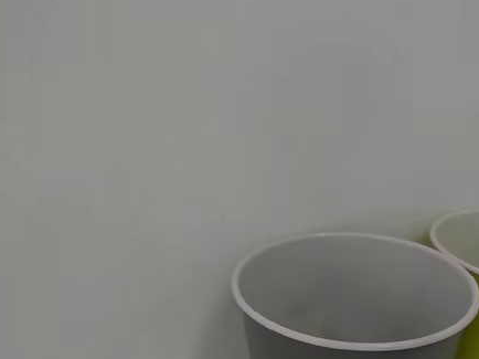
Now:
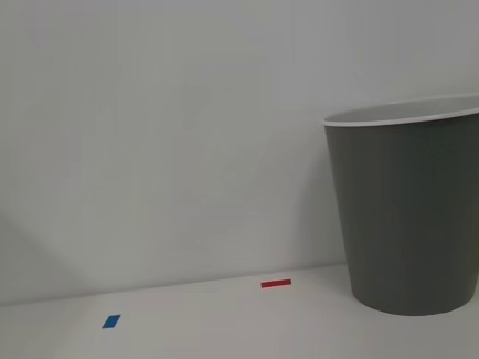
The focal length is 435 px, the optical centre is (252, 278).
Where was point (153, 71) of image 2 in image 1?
out of view
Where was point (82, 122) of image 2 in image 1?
out of view
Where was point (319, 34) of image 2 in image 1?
[223, 151]
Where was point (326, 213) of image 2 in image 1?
[229, 355]
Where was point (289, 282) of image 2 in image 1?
out of view
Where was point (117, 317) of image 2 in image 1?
out of view
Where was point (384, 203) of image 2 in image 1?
out of view
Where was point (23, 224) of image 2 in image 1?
out of view
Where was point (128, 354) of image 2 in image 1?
out of view
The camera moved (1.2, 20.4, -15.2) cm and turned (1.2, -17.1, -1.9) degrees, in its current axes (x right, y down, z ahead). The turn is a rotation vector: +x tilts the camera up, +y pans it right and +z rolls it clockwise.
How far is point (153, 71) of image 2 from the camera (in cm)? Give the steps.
Match in image 1: out of view, so can't triangulate
Depth by eye ~ 58.0 cm
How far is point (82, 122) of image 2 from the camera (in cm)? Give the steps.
Match in image 1: out of view, so can't triangulate
Depth by eye ~ 61.2 cm
